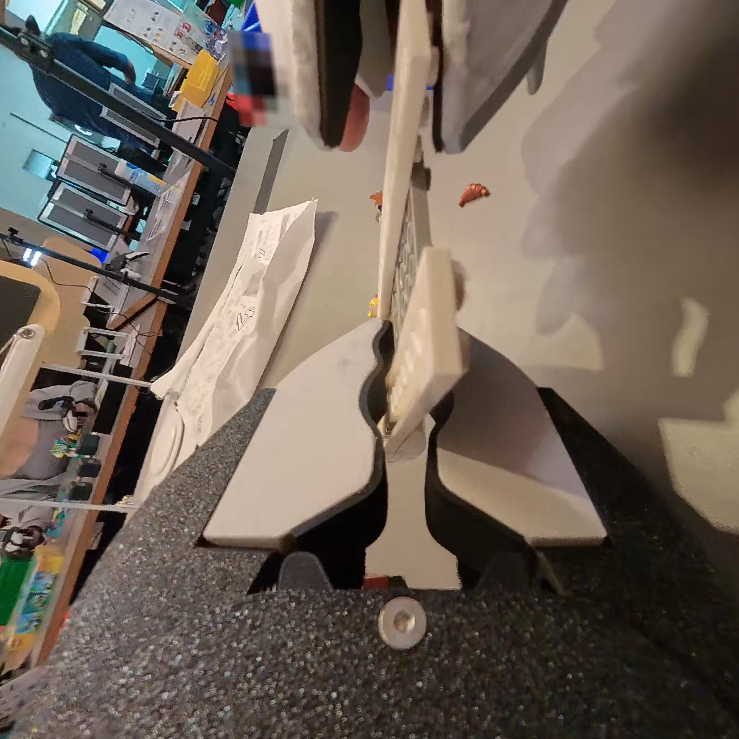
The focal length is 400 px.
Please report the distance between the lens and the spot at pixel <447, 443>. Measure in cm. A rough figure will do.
The depth is 8 cm.
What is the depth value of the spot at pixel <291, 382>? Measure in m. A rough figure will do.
That's 0.10 m.
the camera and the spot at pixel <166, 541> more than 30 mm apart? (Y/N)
Y
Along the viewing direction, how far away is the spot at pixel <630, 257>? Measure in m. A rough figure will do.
It's 0.15 m away.
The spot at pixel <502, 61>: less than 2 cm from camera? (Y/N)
N
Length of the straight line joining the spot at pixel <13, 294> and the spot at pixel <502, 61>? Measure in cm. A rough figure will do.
~57 cm
